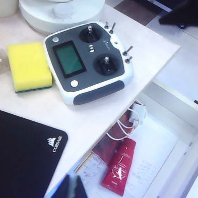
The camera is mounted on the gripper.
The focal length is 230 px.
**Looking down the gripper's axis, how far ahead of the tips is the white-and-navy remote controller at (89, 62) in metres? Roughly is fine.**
0.34 m

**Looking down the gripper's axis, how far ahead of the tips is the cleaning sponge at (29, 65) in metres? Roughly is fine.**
0.34 m

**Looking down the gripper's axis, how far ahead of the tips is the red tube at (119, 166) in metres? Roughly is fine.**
0.30 m

